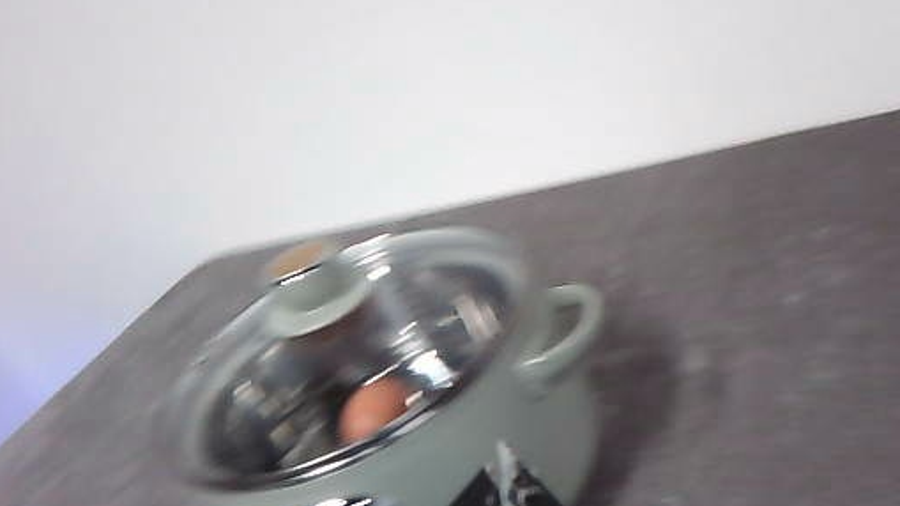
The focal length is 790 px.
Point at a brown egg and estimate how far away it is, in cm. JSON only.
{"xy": [375, 404], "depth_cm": 49.8}
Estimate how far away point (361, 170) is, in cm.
96.5
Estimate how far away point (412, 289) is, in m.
0.528
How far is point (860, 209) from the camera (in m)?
0.615
